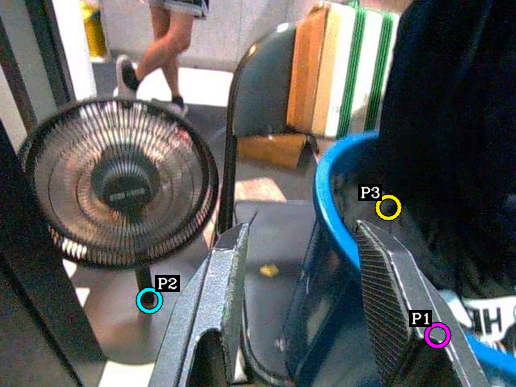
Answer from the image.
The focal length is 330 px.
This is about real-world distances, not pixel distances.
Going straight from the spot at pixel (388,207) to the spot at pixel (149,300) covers 0.650 metres.
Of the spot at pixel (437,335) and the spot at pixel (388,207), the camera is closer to the spot at pixel (437,335).
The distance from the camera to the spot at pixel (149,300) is 0.783 metres.
